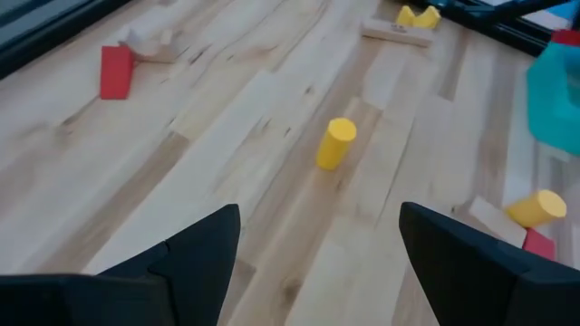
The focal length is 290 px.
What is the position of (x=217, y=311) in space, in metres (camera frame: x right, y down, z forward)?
(-0.022, 0.043, 0.086)

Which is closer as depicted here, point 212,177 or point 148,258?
point 148,258

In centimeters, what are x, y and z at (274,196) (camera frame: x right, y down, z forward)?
(-2.0, 3.3, 31.4)

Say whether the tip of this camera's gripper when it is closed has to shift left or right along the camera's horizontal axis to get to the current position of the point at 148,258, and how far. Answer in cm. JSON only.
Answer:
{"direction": "left", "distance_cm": 4.3}

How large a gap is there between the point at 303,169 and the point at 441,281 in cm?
25.8

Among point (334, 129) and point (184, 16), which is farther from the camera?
point (184, 16)

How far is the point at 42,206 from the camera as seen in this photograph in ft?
0.888

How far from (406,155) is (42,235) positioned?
1.282 feet

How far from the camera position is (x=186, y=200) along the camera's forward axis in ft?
0.972

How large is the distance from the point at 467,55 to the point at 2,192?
2.130 ft

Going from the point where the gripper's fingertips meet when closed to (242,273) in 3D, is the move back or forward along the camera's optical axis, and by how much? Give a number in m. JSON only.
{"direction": "forward", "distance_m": 0.161}

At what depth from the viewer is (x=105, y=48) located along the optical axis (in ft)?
1.132

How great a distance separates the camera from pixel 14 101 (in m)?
0.320

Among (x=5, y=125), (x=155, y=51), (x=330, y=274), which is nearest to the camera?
(x=330, y=274)

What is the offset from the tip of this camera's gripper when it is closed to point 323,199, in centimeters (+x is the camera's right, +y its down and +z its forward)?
(2.4, 1.8, 21.2)

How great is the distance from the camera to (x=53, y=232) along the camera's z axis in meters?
0.262

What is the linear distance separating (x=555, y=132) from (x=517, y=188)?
0.360 feet

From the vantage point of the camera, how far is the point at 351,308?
0.271 m

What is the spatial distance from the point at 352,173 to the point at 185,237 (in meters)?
0.285

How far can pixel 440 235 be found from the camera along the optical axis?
0.081m

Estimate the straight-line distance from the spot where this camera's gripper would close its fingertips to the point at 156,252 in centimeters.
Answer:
5.9

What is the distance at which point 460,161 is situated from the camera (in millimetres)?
380

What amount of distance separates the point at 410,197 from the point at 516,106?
274 millimetres

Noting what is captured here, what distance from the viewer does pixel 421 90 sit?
1.432ft

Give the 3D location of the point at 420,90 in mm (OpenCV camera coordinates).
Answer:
(191, -113, 436)

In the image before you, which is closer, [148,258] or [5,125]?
[148,258]

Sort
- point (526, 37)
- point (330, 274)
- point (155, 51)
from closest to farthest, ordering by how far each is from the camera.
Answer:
point (330, 274) < point (155, 51) < point (526, 37)
